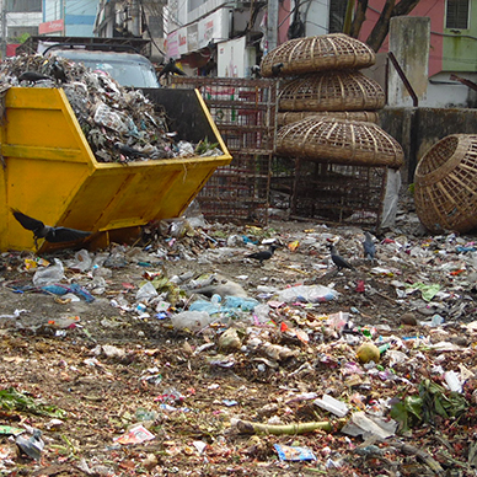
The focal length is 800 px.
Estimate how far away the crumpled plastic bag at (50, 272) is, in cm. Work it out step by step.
Edges: (32, 283), (64, 267)
Actual size ≈ 27.5 cm
Size in the image = √((64 − 32)² + (283 − 267)²) = 36 px
Distance = focal length × actual size ÷ size in the image = 800 × 27.5 ÷ 36 = 611.1 cm
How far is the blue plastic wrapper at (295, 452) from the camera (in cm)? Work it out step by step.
Edges: (275, 451), (315, 455)
Actual size ≈ 17.7 cm
Size in the image = √((315 − 275)² + (455 − 451)²) = 40 px
Distance = focal length × actual size ÷ size in the image = 800 × 17.7 ÷ 40 = 354.0 cm
